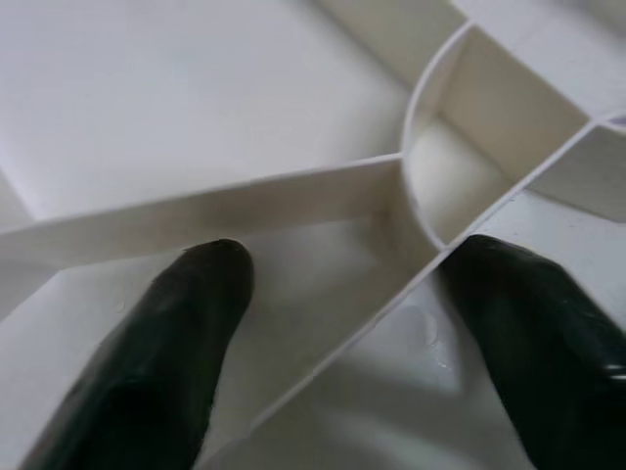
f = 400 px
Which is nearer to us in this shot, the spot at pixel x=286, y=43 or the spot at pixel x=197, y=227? spot at pixel x=197, y=227
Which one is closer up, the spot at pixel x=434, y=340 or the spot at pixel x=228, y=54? spot at pixel x=434, y=340
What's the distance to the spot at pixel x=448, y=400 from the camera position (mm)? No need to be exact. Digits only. 95
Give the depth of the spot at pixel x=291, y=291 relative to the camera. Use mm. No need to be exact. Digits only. 106
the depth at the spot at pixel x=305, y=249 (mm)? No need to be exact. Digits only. 104
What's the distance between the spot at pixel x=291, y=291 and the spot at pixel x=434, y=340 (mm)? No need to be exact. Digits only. 38
